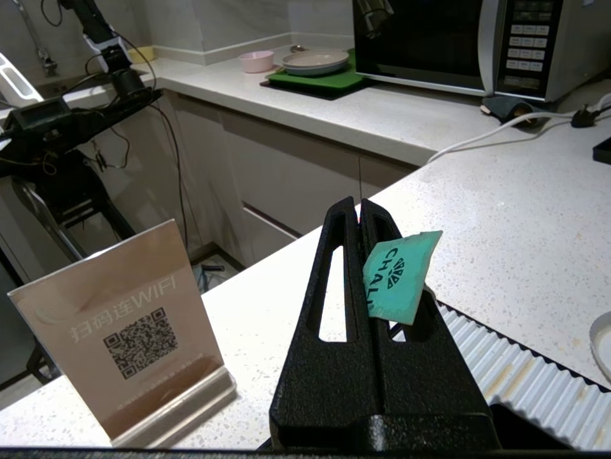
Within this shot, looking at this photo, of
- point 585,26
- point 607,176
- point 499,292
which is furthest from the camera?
point 585,26

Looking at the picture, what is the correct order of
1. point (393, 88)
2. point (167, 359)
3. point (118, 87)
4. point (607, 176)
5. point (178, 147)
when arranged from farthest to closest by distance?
point (178, 147)
point (118, 87)
point (393, 88)
point (607, 176)
point (167, 359)

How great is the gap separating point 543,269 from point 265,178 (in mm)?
919

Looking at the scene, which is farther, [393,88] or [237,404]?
[393,88]

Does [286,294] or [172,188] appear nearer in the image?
[286,294]

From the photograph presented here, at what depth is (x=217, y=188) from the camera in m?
1.555

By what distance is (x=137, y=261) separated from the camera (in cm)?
26.8

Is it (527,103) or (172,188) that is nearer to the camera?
(527,103)

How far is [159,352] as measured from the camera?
0.306 m

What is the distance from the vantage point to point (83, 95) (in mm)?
1281

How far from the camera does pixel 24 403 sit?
37.4 cm

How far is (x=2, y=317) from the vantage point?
138.7 cm

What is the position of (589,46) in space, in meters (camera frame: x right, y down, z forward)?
(0.551, -0.354, 0.781)

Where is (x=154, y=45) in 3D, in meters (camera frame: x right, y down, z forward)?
(-0.635, -0.772, 1.779)

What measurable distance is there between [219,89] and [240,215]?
0.452 metres

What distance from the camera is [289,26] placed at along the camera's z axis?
5.460 feet

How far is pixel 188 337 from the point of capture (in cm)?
32.0

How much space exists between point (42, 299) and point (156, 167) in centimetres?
142.0

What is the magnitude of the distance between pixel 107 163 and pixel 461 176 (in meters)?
1.237

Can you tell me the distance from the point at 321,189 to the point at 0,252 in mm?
1059

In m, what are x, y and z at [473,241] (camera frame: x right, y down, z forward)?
(0.199, 0.015, 0.483)

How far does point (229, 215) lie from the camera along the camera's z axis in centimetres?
156.5

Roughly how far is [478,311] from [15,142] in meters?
1.032
